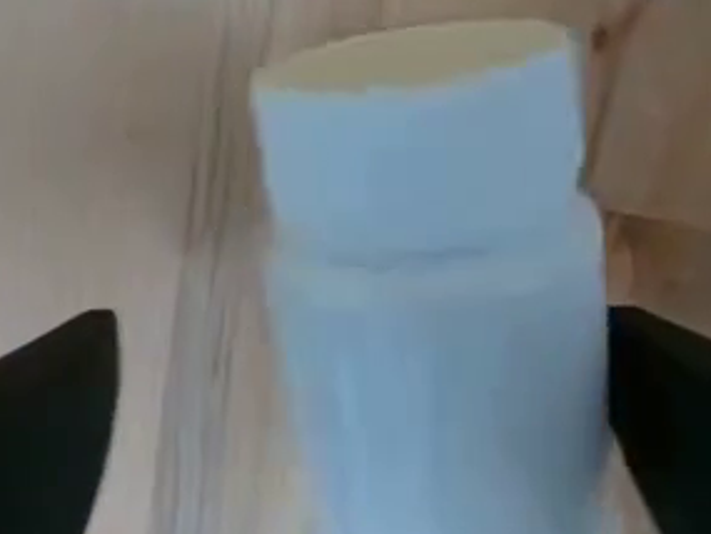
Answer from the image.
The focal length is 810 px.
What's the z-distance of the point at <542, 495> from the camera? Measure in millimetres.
103 mm

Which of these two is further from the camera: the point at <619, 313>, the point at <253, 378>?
the point at <253, 378>

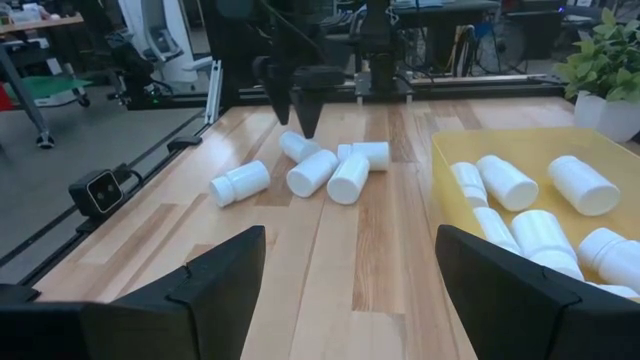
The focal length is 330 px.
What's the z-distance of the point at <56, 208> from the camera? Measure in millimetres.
1765 mm

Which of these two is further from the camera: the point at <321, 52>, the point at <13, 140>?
the point at <13, 140>

